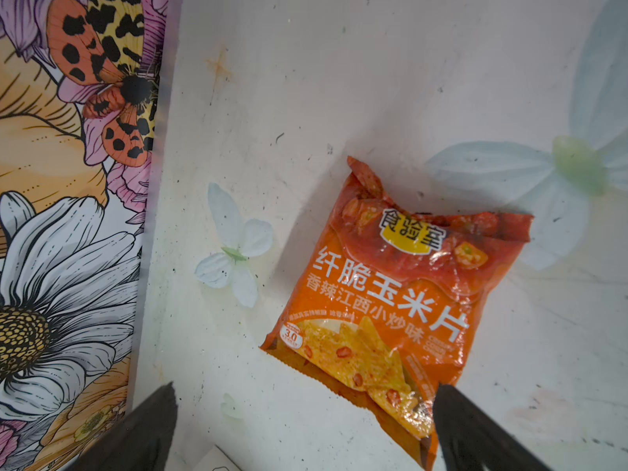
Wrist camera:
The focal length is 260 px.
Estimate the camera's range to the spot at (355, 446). Approximately 23.0 centimeters.
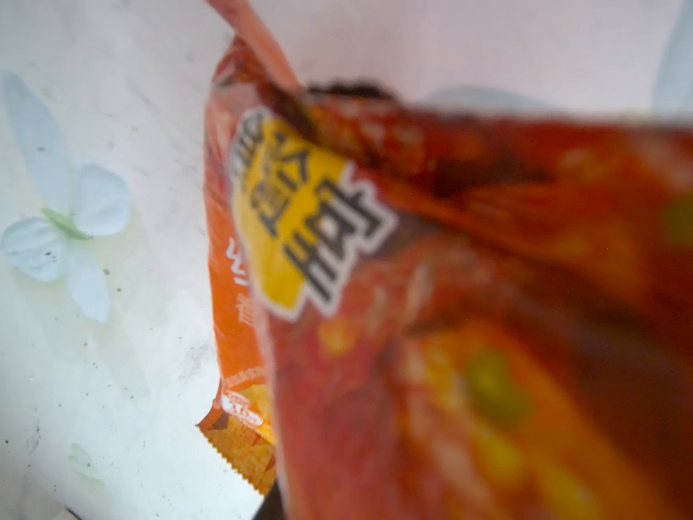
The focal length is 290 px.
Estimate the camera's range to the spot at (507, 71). Approximately 7.9 centimeters.
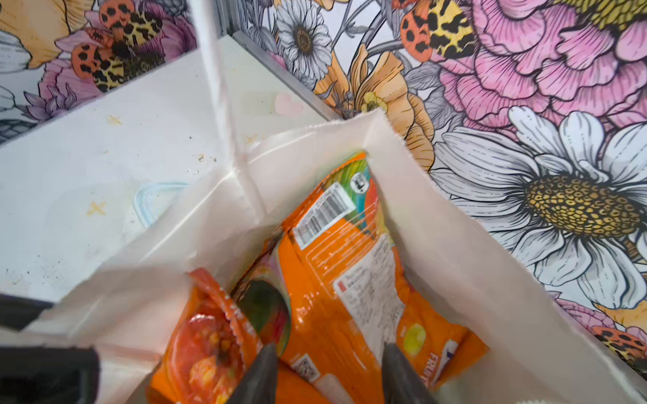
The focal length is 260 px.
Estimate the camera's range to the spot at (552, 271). Approximately 37.0 centimeters.
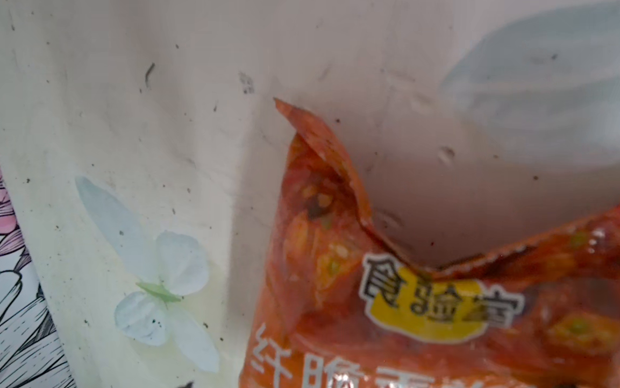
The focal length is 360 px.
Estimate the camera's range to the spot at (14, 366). Approximately 34.2 centimeters.
